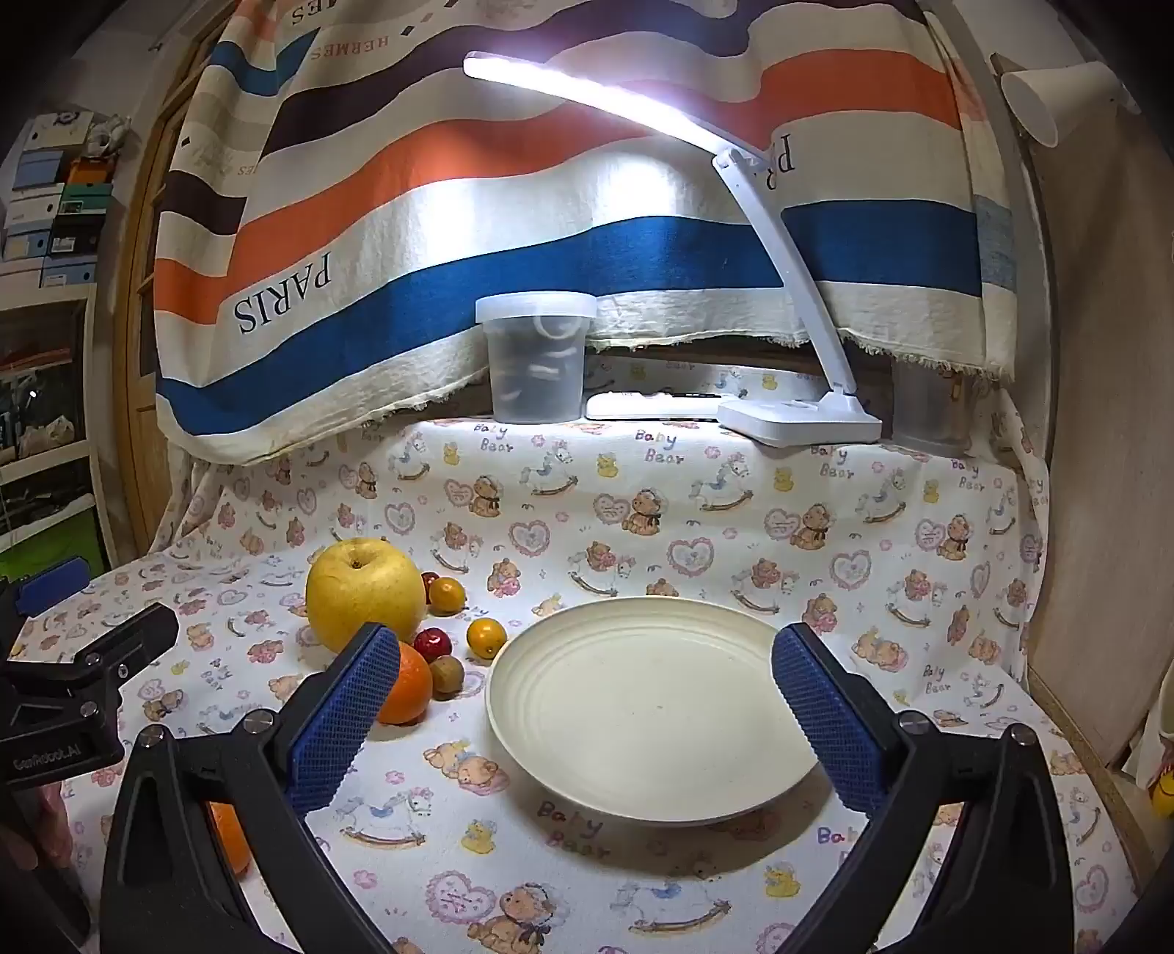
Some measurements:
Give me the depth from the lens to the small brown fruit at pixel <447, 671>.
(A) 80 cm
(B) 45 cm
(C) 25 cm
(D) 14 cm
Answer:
(C)
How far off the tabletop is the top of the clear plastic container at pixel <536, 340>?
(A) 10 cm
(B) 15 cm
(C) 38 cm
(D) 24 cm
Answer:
(D)
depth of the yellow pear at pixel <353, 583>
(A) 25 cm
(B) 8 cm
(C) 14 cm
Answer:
(A)
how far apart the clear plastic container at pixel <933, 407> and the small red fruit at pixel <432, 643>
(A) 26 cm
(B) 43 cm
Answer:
(B)
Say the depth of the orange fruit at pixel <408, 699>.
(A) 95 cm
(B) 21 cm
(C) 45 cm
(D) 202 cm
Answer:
(B)
